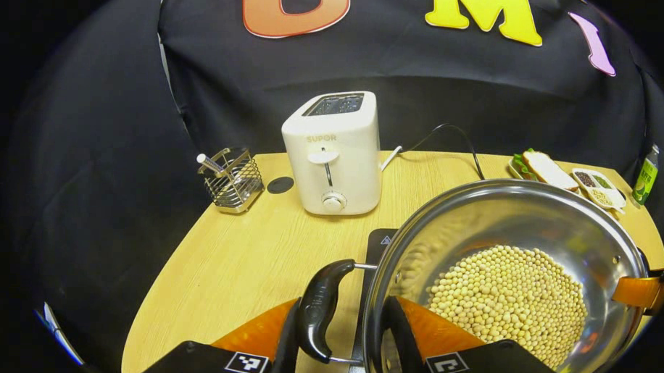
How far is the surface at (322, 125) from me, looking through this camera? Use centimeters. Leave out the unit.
25.6
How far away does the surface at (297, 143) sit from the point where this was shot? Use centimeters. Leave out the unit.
27.1
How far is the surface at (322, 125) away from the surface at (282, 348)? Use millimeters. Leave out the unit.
239
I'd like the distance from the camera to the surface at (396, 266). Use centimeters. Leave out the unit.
13.3
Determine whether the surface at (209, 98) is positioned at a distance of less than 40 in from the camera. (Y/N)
Y
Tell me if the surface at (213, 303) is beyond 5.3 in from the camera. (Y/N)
Y
